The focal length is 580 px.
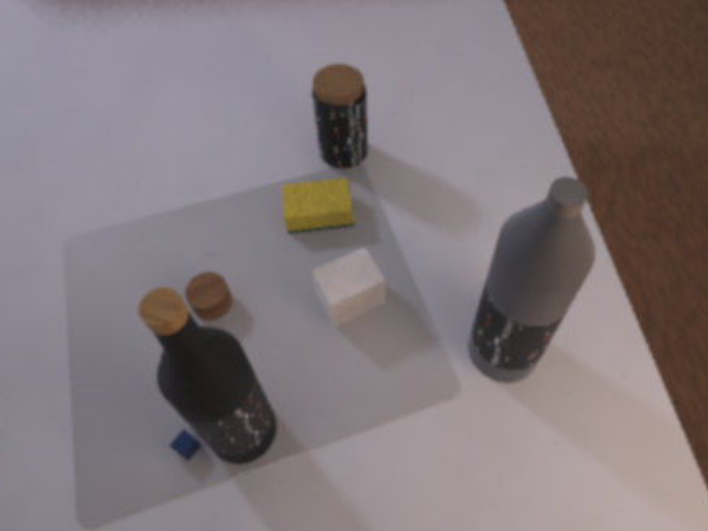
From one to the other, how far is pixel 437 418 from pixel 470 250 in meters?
0.237

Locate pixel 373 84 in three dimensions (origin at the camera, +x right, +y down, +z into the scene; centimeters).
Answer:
(3.4, -30.8, 98.0)

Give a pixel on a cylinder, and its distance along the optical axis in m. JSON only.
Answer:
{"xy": [208, 296], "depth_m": 0.737}

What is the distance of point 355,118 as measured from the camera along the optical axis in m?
0.795

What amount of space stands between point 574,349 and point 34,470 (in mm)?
634

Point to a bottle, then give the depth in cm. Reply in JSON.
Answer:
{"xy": [531, 283], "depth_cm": 50.4}

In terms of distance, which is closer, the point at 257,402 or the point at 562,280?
the point at 562,280

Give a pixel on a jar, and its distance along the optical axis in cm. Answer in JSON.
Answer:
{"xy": [341, 115], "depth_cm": 78.1}

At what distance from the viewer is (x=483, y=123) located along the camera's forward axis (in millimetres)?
923

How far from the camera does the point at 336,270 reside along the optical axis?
71.9 centimetres

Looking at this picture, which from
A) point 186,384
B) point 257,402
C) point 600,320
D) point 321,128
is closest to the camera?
point 186,384

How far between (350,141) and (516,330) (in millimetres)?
384

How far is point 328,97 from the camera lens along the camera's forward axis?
0.761 meters

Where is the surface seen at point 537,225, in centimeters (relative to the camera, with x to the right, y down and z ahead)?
(15.5, -3.4, 48.2)

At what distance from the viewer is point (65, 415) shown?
27.76 inches

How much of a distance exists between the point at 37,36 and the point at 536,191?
3.042 ft

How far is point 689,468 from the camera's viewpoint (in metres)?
0.637

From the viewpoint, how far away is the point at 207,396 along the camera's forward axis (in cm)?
49.9

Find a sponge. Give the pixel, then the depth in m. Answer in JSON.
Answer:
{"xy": [318, 205], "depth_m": 0.800}

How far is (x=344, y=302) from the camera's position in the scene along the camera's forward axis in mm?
704
